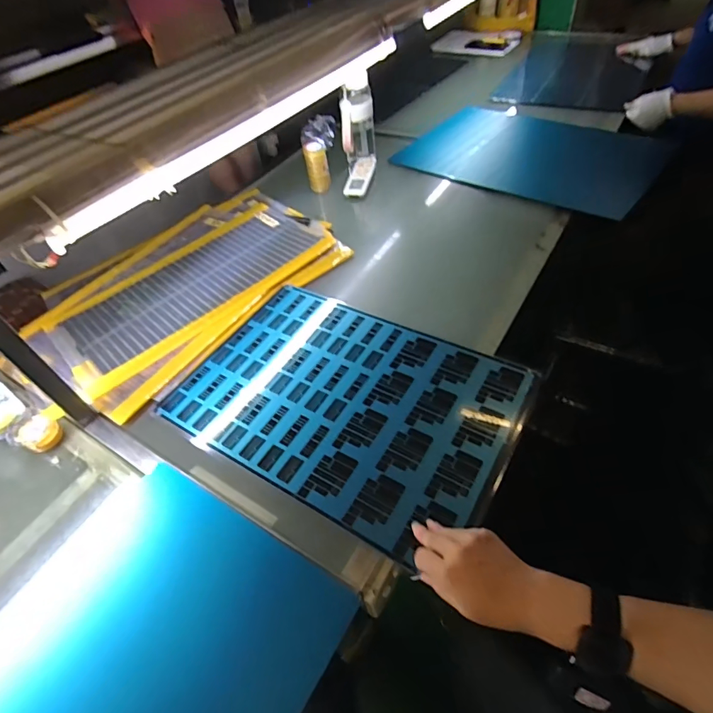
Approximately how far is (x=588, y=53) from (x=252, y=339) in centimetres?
180.3

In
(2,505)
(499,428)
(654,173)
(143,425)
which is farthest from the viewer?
(654,173)

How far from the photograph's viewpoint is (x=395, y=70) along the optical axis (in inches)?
64.14

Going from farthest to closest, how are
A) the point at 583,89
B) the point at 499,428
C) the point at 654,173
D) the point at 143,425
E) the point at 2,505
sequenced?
the point at 583,89, the point at 654,173, the point at 2,505, the point at 143,425, the point at 499,428

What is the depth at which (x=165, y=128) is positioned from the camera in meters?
0.65

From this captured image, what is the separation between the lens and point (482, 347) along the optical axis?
719 mm

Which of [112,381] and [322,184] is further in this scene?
[322,184]

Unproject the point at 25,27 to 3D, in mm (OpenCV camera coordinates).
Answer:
(-1079, -1073, 1429)

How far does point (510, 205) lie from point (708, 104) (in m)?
0.52

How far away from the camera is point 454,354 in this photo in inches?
28.12

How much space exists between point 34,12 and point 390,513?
6.332 feet

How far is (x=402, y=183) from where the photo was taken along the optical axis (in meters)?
1.23

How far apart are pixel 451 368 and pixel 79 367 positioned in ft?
2.08

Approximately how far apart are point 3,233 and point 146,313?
33.2cm

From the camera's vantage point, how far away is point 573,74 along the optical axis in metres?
1.71

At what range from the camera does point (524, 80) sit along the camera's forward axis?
5.716ft

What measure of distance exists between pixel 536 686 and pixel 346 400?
421mm

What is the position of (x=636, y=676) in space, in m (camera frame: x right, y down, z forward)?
(0.227, 0.260, 0.355)

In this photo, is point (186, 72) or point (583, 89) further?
point (583, 89)

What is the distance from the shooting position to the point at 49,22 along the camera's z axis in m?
1.48

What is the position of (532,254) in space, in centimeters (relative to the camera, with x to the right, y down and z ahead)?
(35.2, -20.4, 87.8)

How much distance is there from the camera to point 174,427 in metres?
0.67

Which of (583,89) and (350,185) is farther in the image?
(583,89)
